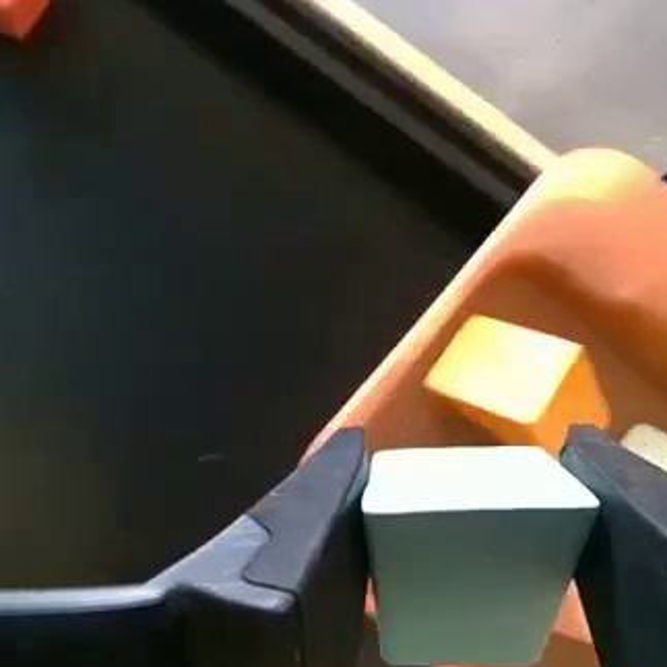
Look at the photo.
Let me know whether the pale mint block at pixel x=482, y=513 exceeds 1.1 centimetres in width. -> yes
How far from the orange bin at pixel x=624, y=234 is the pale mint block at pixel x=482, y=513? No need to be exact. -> 12 centimetres
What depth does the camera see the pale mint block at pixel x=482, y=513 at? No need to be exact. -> 8 centimetres
